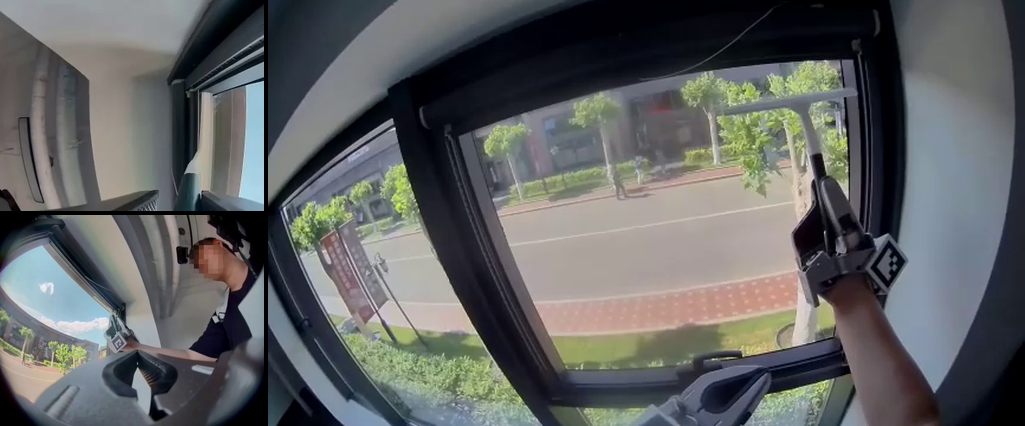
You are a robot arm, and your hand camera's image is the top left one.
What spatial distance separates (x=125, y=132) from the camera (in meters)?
0.413

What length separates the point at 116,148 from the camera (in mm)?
412

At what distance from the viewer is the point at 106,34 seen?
0.210m

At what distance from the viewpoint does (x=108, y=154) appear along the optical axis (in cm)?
41.3

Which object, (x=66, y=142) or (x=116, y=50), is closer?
(x=116, y=50)

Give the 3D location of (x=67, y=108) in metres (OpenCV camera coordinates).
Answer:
(-0.334, 0.007, 0.686)

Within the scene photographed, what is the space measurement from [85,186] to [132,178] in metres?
0.391

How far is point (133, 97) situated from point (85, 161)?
17.77 inches

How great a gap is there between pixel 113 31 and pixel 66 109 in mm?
588

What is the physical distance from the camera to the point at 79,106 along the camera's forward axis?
0.679 metres

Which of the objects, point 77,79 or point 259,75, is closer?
point 259,75

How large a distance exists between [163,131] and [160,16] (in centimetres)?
32.2

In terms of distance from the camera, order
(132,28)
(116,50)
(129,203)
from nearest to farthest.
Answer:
(129,203) < (132,28) < (116,50)

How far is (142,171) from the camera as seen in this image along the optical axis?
0.391 metres

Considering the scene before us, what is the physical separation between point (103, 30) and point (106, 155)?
1.137 feet

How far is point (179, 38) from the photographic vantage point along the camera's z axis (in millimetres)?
184

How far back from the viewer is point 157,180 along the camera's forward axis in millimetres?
380

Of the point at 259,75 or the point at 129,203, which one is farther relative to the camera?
the point at 259,75

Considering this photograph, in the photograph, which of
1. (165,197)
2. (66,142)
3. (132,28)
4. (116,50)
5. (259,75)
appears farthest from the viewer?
(66,142)

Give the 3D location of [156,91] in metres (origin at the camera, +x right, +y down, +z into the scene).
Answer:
(0.076, -0.046, 0.413)

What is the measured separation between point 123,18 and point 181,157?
28.7 cm

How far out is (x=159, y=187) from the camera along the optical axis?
0.375 meters

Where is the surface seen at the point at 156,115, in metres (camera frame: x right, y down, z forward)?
(0.076, 0.030, 0.405)
